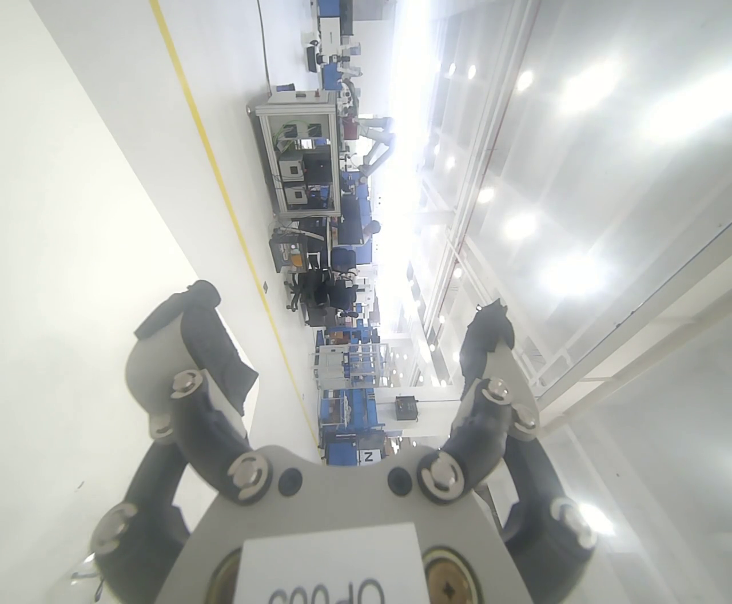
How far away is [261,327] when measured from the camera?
9.228 feet

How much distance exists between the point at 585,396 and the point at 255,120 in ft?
19.562

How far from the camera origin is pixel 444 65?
4.530 m

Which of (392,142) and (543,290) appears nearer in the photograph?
(392,142)

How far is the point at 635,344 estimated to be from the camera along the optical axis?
294.8 centimetres

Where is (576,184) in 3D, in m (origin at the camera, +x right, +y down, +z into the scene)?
(2.910, -1.502, 3.310)

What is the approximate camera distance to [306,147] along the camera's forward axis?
10.780 ft

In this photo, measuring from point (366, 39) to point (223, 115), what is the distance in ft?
11.760

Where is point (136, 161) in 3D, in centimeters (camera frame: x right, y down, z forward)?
(-108.2, -69.8, 128.3)

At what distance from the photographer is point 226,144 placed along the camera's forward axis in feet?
7.212

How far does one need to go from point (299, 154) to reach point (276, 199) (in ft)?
2.066

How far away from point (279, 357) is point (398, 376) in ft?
13.528

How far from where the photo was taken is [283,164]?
3.003 m

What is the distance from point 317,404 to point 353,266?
3.382 metres

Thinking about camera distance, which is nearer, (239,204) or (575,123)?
(239,204)

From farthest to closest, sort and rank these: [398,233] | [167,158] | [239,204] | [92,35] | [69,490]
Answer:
[398,233]
[239,204]
[167,158]
[92,35]
[69,490]

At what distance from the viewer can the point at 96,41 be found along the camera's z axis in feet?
3.632

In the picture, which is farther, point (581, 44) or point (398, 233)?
point (398, 233)

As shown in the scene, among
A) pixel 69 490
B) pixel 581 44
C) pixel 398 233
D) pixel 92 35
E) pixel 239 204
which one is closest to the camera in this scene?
pixel 69 490

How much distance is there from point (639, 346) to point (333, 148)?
14.085 feet

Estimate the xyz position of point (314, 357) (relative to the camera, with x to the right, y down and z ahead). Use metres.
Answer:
(-0.830, 1.284, 5.678)

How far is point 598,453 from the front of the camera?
3.754m

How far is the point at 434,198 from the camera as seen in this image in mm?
5697
